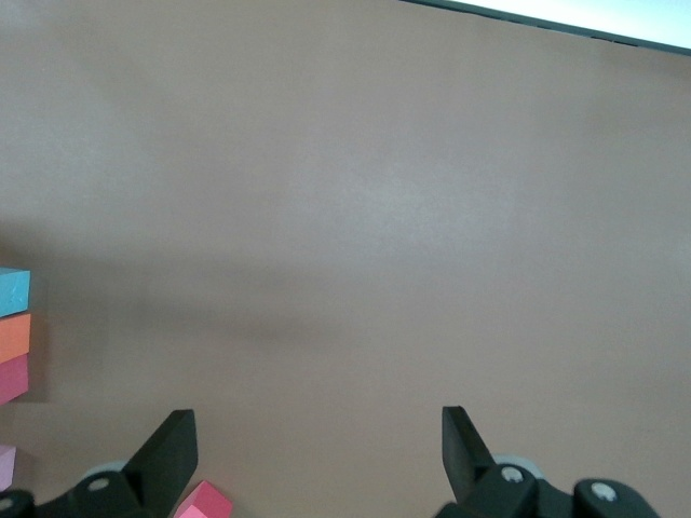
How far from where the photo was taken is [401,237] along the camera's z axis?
0.625m

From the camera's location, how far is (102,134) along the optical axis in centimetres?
60.1

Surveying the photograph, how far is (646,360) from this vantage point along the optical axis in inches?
25.62

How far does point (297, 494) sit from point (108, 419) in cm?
31.3

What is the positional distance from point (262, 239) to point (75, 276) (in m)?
0.285

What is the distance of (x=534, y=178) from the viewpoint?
625 millimetres

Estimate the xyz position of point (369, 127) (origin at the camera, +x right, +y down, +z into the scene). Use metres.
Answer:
(0.032, -0.195, 0.612)

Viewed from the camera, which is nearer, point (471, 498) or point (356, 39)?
point (471, 498)

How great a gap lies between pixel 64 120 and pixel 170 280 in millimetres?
275

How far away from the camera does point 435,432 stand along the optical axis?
2.127ft

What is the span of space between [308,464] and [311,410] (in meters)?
0.087

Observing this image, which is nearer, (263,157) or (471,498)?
(471,498)

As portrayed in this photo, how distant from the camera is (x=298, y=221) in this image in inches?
24.36

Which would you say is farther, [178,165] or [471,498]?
[178,165]

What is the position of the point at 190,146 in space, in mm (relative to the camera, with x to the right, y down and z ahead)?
(-229, -167, 606)

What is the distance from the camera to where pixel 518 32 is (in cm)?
60.8

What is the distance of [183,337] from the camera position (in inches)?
24.64
